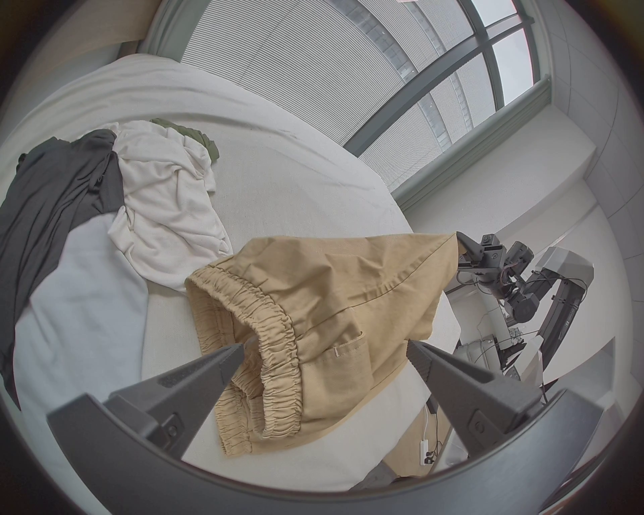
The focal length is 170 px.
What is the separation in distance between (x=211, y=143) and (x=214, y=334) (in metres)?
0.33

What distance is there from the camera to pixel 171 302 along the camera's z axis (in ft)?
0.49

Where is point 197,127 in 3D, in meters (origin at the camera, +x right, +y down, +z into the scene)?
(-0.287, -0.300, 0.286)

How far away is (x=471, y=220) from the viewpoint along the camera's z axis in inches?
58.06

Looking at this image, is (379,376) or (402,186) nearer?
(379,376)

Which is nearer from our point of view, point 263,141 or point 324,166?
point 263,141

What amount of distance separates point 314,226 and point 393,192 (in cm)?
168.9

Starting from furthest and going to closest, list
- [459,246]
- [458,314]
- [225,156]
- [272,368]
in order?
1. [458,314]
2. [225,156]
3. [459,246]
4. [272,368]

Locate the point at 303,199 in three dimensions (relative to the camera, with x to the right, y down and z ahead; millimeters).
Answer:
(-44, -144, 414)

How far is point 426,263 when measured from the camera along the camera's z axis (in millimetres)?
227

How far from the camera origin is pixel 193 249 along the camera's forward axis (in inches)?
7.11

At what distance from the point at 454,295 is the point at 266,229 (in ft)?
8.90

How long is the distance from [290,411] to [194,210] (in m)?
0.24

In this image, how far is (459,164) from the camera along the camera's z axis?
139.3 cm

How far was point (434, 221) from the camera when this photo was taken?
175.5cm

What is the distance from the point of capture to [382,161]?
1402mm

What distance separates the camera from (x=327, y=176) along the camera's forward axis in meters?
0.59

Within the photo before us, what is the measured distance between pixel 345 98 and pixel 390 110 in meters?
0.36

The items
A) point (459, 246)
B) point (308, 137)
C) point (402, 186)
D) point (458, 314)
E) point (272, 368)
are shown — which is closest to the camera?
point (272, 368)

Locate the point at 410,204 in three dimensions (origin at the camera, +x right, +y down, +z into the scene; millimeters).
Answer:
(1027, -621, 1829)

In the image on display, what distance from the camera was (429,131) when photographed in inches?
45.60

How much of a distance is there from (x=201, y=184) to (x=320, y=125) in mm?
1256

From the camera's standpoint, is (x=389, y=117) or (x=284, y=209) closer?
(x=284, y=209)
